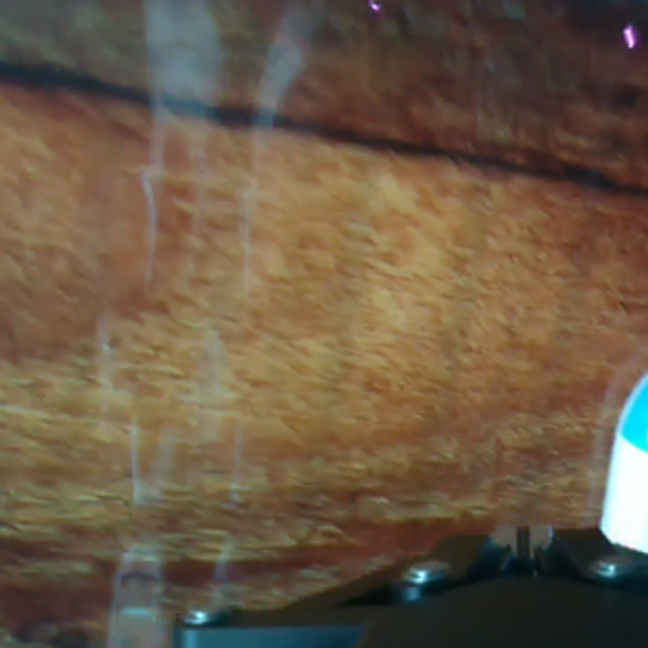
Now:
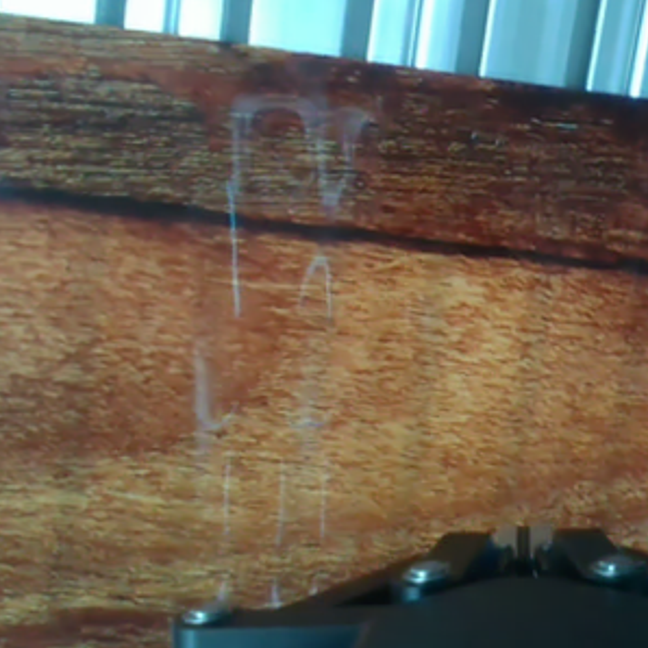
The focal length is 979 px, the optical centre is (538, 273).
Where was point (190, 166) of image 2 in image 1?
[83, 29]
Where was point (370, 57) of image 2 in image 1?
out of view
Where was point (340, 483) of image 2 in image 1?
[250, 405]
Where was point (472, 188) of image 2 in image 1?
[407, 76]
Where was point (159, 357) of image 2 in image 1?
[44, 251]
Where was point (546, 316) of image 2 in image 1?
[485, 229]
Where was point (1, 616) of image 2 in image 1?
out of view
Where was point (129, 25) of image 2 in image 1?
out of view
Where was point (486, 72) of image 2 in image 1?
out of view
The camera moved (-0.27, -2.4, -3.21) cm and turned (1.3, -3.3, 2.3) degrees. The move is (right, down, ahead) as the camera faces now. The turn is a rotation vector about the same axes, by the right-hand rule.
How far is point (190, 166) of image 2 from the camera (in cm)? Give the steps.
Match in image 1: (83, 29)
Lens distortion: small
Corrected for the turn = (83, 29) rotated by (-1.3, 3.3, -2.3) degrees = (143, 75)
Disparity in y = 75 - 166 = -91 px
Pixels from centre = 75 - 273 = -198 px
Depth = (focal length * move down - pixels from centre * move ahead) / disparity = (979 * (-2.4) - (-198) * (-3.21)) / (-91) = (-2349.6 - 635.58) / (-91) = -2985.18 / (-91) = 32.8 cm
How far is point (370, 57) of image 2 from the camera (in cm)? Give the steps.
Match in image 1: out of view, so can't triangulate
Depth by eye ~ 34.0 cm
